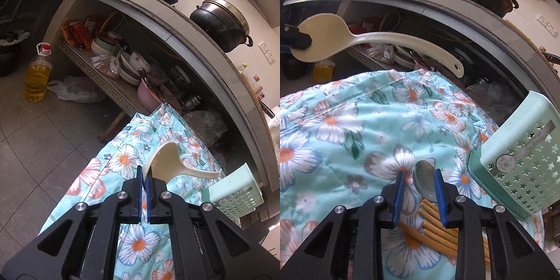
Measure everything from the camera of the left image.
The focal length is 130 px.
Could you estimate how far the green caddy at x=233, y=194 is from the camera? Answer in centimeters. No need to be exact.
It's 23 cm away.
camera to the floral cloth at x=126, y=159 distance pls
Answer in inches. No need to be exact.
Close to 8 in.
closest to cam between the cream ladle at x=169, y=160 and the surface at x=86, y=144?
Looks like the cream ladle at x=169, y=160.
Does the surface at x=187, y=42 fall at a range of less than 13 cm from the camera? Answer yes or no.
No.
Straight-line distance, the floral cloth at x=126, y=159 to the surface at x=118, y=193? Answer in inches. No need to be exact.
The distance is about 5 in.
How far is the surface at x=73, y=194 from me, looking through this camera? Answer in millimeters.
Its depth is about 138 mm.
